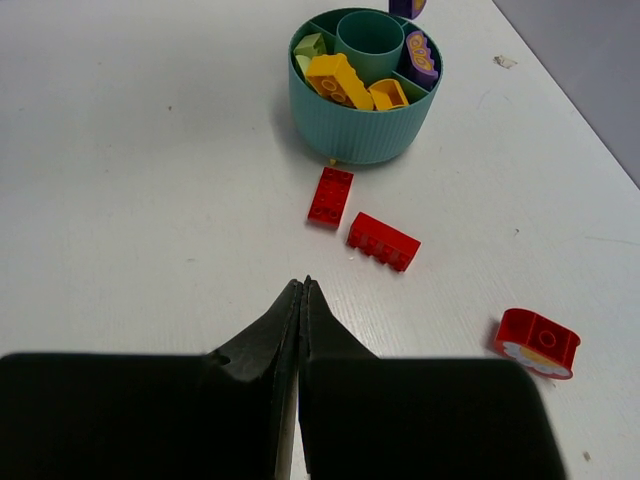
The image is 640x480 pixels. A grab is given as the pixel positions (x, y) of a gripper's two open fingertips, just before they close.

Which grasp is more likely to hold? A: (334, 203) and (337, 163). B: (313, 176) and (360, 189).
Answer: B

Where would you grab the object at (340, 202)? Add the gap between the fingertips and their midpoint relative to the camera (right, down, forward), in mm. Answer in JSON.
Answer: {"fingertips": [[305, 195], [355, 208]], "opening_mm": 53, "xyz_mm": [10, -45, 403]}

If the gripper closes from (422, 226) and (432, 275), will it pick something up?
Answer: No

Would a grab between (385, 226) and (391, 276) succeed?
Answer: Yes

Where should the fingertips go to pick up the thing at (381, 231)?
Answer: [[354, 271], [389, 217]]

